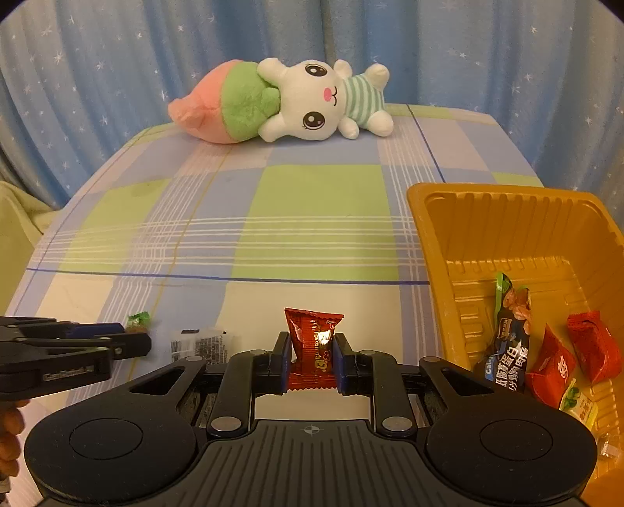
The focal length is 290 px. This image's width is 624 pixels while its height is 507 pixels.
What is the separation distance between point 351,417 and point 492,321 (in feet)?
0.428

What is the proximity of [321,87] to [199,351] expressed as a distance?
344 mm

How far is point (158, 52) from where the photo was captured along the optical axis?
1.536 ft

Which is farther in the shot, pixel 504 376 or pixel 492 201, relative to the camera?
pixel 492 201

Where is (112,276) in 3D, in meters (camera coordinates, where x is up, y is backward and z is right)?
(-0.008, -0.283, -0.228)

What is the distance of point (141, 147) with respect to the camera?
507 millimetres

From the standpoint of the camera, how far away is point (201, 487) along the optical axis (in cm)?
3.7

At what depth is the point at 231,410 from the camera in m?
0.062

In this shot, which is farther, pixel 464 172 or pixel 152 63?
pixel 152 63

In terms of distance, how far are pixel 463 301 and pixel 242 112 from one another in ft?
1.149

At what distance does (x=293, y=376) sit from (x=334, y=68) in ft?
1.324

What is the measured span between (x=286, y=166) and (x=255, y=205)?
8.0 centimetres

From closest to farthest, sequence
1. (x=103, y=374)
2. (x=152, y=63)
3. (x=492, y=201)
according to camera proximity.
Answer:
1. (x=103, y=374)
2. (x=492, y=201)
3. (x=152, y=63)

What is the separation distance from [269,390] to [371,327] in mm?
138

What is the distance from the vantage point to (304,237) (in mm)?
278

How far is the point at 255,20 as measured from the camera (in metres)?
0.470

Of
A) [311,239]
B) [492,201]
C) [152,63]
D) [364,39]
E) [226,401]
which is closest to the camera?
[226,401]

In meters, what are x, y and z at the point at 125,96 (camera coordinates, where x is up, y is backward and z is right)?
(0.463, -0.561, -0.492)

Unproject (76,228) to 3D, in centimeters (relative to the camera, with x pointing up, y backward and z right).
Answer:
(6.8, -36.1, -38.0)

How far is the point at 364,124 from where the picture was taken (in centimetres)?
38.3

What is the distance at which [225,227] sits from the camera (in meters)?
0.303

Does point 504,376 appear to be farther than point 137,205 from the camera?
No

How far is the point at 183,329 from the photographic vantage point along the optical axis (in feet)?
0.762
